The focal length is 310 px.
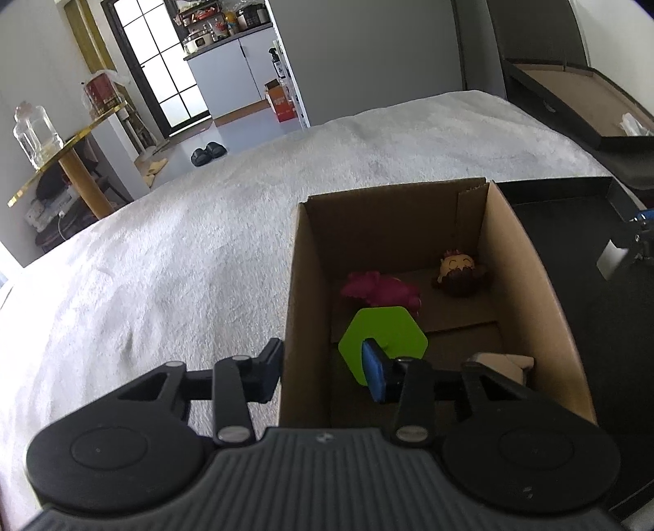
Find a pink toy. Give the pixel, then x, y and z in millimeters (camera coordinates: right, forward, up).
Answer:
(378, 288), at (40, 215, -13)

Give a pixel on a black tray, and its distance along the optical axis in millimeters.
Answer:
(572, 196), 260 millimeters

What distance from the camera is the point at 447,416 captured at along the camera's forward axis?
164 mm

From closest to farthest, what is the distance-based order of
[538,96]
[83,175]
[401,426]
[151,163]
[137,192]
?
[401,426] → [538,96] → [83,175] → [137,192] → [151,163]

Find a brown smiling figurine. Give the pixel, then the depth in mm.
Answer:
(460, 272), 214 mm

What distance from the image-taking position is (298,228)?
0.196 meters

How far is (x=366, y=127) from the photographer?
514mm

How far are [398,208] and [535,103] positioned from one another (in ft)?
1.848

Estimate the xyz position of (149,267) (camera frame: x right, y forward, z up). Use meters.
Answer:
(-0.255, 0.398, 0.005)

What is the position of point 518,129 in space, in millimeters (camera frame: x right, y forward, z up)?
(324, 386, 233)

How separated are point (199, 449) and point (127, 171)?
1.850m

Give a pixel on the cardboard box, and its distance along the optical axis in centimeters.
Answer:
(527, 262), 14.9 centimeters

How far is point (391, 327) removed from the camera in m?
0.177

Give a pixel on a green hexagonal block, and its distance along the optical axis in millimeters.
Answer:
(388, 331), 177 millimeters

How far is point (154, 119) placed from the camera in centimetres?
244.2

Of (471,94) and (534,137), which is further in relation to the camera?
(471,94)

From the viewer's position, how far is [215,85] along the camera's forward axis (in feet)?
6.675

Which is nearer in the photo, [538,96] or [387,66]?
[538,96]

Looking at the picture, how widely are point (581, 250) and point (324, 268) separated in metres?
0.261

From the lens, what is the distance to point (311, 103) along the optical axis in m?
1.300

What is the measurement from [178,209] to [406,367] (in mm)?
518

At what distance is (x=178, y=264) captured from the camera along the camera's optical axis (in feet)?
1.248
